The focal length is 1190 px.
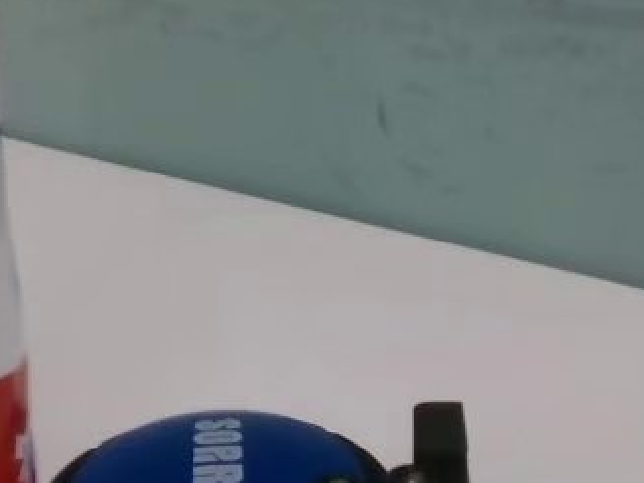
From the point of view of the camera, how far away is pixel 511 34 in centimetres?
44.2

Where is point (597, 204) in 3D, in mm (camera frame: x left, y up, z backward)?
(-104, 14, -445)

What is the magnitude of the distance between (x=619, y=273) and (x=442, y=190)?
7.9 centimetres

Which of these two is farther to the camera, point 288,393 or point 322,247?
point 322,247

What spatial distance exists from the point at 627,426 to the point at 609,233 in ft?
0.369

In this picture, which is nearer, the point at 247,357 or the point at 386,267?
the point at 247,357

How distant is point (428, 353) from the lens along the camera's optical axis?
39.4cm

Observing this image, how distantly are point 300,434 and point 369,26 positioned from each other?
0.240 m

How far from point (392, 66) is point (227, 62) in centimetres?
8.2

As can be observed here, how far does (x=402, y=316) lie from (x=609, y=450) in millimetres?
103

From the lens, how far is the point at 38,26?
57.0 cm

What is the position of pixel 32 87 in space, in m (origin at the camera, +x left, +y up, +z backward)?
(0.138, 0.074, -0.586)

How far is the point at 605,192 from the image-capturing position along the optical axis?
1.449 feet

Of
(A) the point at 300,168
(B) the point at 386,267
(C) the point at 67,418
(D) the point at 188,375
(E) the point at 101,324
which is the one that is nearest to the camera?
(C) the point at 67,418

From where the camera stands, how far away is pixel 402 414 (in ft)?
1.171

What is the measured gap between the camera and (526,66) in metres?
0.442

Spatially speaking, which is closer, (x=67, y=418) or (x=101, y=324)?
(x=67, y=418)

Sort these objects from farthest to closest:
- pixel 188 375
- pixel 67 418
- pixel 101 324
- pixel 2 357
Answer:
pixel 101 324 > pixel 188 375 > pixel 67 418 > pixel 2 357

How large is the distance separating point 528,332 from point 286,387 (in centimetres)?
9.1

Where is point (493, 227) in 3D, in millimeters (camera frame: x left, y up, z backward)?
(-69, 6, -473)

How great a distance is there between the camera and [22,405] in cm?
19.9

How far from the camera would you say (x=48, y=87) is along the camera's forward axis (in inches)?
22.84

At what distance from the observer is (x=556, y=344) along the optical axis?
0.402m
